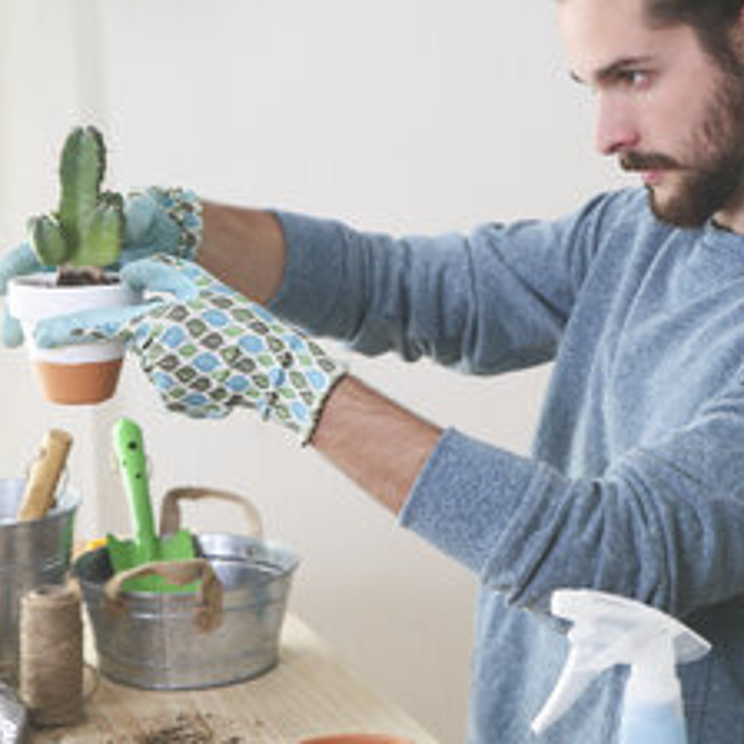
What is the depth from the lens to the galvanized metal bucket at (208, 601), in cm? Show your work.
Edges: (72, 571), (297, 571)
True size parallel to the image plane: about 19.6 cm
Size in the image = 297 - 72 = 225 px
Focal length: about 1970 px
Depth = focal length * true size / size in the image = 1970 * 19.6 / 225 = 171.6 cm
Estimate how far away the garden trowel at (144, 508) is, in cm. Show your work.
Edges: (140, 425), (129, 589)
True size parallel to the image plane: about 15.0 cm
Size in the image = sqrt((140 - 129)^2 + (589 - 425)^2) = 164 px
Depth = focal length * true size / size in the image = 1970 * 15.0 / 164 = 180.2 cm
